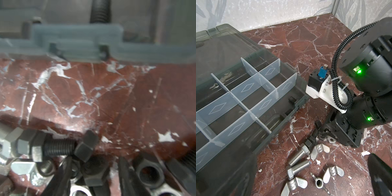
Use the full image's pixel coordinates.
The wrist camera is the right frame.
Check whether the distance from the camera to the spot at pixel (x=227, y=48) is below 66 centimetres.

yes

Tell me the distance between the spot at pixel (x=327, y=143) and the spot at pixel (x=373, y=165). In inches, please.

8.3 inches

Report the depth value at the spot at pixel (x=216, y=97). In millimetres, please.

317 millimetres

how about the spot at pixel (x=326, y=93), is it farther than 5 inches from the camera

yes

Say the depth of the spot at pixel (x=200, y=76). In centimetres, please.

34.5 centimetres

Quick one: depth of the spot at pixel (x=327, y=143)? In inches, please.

10.8 inches

